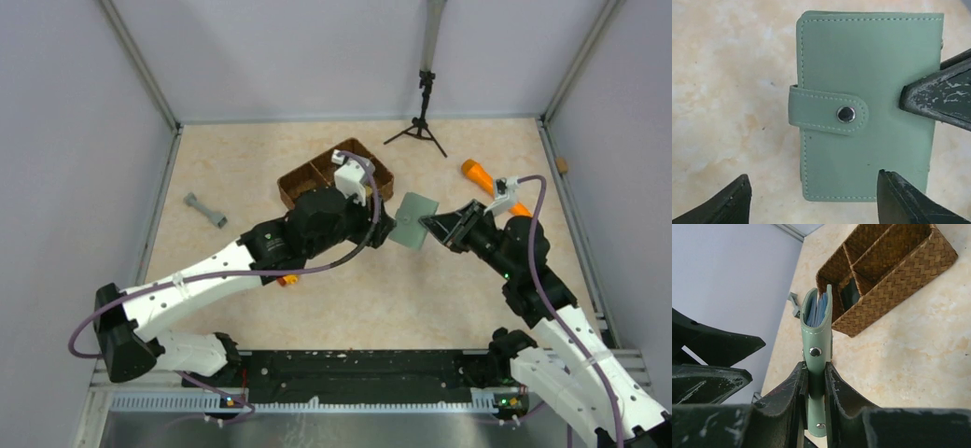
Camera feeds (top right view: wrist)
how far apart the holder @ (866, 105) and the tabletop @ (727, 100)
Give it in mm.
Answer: It's about 267 mm.
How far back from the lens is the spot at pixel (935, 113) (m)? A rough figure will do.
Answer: Its depth is about 0.19 m.
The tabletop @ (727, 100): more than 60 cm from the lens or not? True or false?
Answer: False.
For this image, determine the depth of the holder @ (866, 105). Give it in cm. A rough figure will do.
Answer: Roughly 20 cm from the viewpoint.
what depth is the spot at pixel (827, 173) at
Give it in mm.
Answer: Looks like 204 mm.
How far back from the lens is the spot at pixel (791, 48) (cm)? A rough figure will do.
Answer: 48 cm from the camera.
